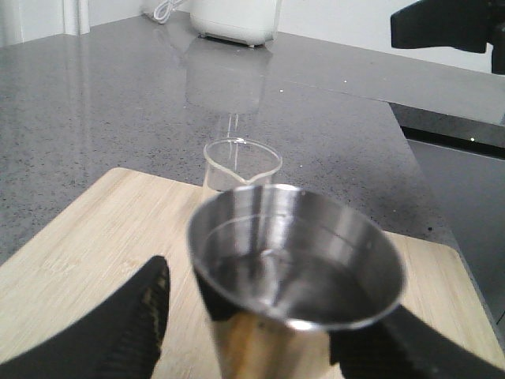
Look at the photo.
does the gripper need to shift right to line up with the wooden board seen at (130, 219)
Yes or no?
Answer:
No.
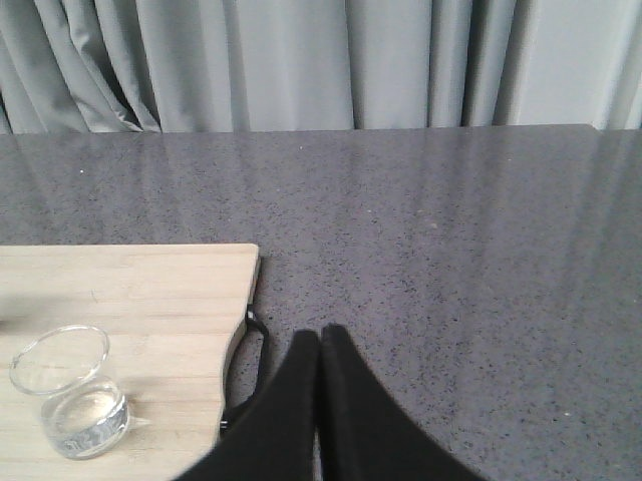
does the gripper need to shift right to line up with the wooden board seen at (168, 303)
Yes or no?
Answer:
No.
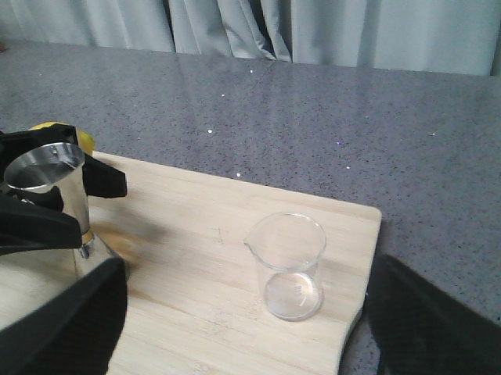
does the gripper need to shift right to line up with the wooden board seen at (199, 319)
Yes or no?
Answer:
No.
